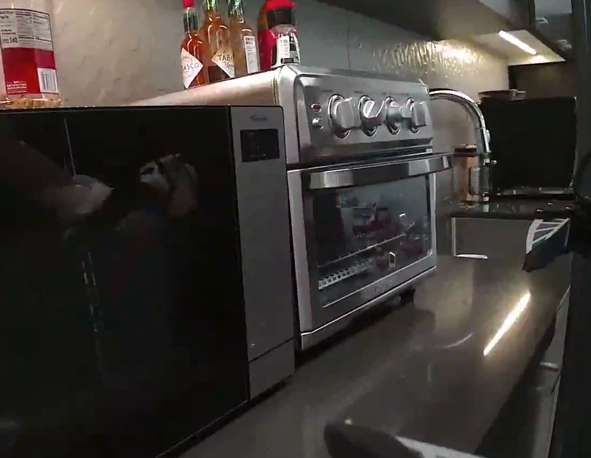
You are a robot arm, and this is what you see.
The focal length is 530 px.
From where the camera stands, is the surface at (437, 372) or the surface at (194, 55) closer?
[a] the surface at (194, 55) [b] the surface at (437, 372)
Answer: b
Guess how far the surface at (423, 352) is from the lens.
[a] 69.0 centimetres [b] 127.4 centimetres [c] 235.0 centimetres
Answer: a
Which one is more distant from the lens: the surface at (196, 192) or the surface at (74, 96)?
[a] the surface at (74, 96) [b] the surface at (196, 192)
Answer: a
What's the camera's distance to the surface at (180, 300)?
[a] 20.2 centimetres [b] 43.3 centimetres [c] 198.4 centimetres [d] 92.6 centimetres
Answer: b
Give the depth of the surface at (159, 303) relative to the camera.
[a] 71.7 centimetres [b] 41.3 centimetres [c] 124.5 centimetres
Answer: b
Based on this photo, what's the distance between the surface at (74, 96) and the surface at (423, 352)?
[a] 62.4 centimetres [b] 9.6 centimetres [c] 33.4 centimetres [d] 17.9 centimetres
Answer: a
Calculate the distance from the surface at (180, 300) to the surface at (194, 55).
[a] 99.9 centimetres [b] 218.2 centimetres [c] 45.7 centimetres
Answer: c
